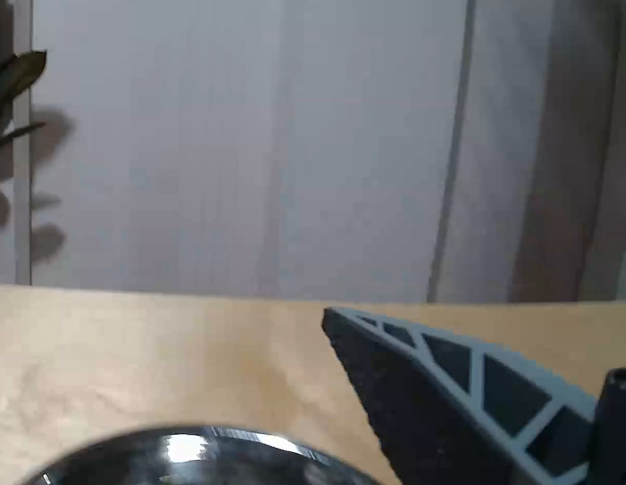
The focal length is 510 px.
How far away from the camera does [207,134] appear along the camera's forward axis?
156.0cm

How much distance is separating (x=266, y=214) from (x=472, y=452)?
1.634 metres

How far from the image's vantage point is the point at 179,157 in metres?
1.558

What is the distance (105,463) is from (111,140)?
141.2 centimetres

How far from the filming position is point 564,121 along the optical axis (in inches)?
75.92

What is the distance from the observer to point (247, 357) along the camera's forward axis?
1.343 ft

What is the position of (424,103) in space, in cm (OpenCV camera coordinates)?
(33.8, -40.0, 153.6)

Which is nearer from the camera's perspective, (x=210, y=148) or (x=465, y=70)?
(x=210, y=148)

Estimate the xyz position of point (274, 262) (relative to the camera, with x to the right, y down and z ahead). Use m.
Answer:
(-0.108, 0.066, 1.607)

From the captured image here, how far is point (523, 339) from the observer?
0.511 meters

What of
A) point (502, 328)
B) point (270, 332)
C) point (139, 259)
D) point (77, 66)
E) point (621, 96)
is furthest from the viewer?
point (621, 96)

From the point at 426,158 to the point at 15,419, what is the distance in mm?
1452

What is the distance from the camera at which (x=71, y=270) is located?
5.165ft

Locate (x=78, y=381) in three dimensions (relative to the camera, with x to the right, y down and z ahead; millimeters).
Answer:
(-160, 103, 338)

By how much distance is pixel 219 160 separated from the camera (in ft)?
5.240

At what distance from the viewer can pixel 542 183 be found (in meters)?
1.978

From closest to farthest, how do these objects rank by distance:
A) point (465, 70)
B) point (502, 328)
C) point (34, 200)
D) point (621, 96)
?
point (502, 328)
point (34, 200)
point (465, 70)
point (621, 96)

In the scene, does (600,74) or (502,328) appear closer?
(502,328)

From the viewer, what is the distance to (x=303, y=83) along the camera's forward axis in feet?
4.633

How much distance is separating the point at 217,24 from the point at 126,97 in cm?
36.4

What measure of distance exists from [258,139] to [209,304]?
119.3 centimetres

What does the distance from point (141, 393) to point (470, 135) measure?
1.698 m

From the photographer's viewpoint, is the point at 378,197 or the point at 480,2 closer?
the point at 378,197
